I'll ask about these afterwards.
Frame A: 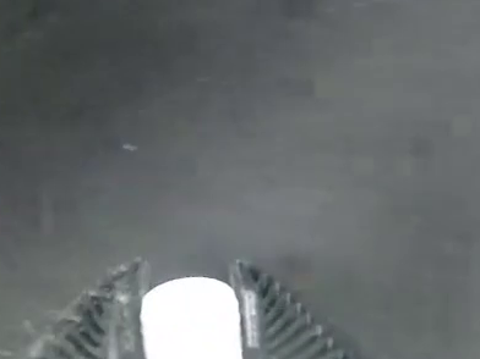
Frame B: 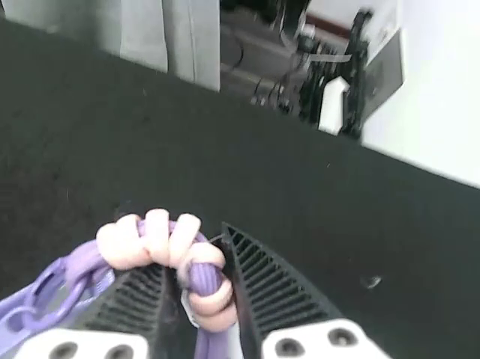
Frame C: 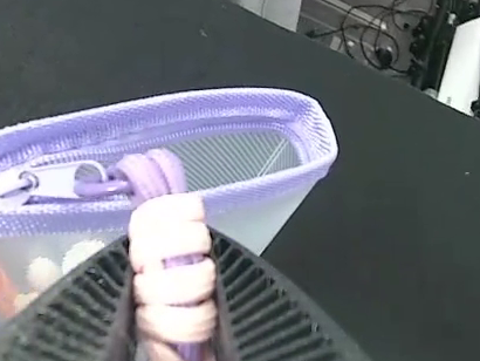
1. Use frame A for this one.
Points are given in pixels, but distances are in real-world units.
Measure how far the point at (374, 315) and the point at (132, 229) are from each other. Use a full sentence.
The segment joining the point at (374, 315) and the point at (132, 229) has a length of 3.2 in.
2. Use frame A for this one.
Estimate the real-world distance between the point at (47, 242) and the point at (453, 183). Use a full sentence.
A straight line from the point at (47, 242) to the point at (453, 183) would be 4.7 in long.
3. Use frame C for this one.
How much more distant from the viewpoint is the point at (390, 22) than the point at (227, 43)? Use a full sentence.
Subtracting the depth of the point at (227, 43) from that of the point at (390, 22) gives 37.9 in.
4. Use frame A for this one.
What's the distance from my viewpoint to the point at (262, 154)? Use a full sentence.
The point at (262, 154) lies at roughly 6.1 in from the camera.
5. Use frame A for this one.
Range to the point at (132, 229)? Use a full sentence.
The point at (132, 229) sits 6.0 in from the camera.
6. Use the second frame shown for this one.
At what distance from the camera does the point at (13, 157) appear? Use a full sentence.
Judging by eye, the point at (13, 157) is 12.7 in from the camera.
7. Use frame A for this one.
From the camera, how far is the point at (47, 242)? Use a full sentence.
The z-distance from the camera to the point at (47, 242) is 5.9 in.
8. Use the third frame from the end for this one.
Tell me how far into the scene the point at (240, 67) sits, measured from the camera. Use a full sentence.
The camera sees the point at (240, 67) at a depth of 5.8 in.
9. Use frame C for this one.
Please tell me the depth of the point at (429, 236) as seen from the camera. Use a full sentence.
Along the camera's viewing axis, the point at (429, 236) is 15.1 in out.
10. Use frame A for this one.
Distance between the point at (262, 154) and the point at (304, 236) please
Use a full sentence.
The actual distance between the point at (262, 154) and the point at (304, 236) is close to 1.1 in.
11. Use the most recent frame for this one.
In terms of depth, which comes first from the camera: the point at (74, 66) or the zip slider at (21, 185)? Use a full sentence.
Of the point at (74, 66) and the zip slider at (21, 185), the shallower in depth is the zip slider at (21, 185).
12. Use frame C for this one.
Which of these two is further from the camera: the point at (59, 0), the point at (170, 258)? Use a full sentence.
Given the point at (59, 0) and the point at (170, 258), the farther one from the lens is the point at (59, 0).
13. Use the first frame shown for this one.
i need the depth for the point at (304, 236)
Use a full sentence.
The point at (304, 236) has a depth from the camera of 6.4 in.
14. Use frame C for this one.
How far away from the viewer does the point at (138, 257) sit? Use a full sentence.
From the lens, the point at (138, 257) is about 4.6 in away.
